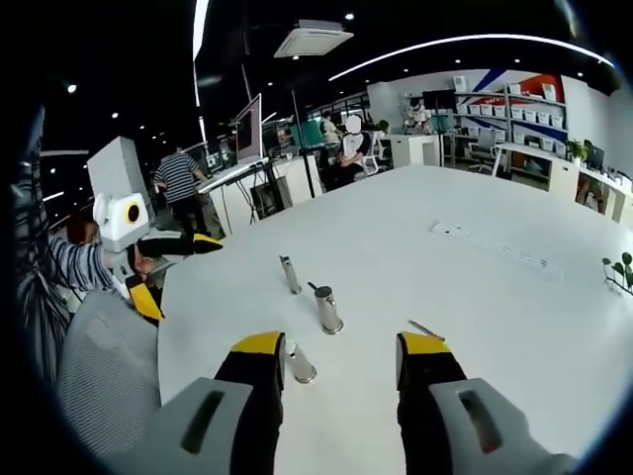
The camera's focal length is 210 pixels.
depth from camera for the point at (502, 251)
The depth is 11.6 in.

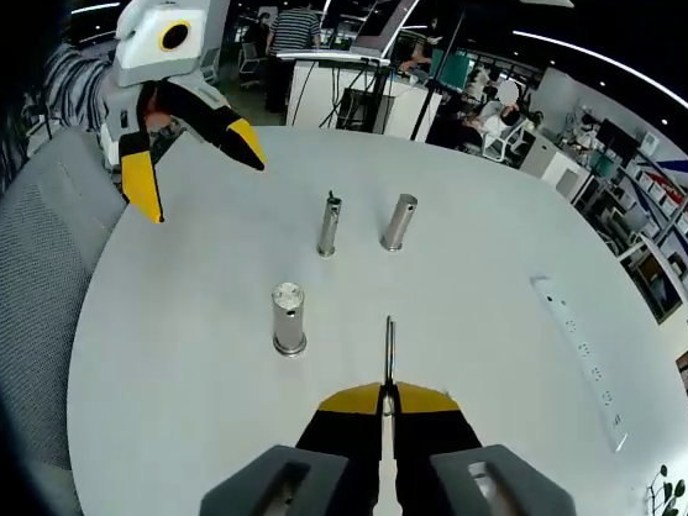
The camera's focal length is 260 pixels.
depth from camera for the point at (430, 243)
The depth is 12.5 in.

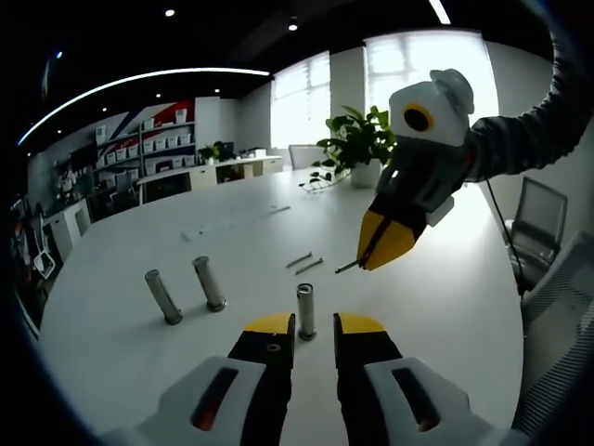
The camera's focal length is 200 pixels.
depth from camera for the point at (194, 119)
The depth is 154.9 in.

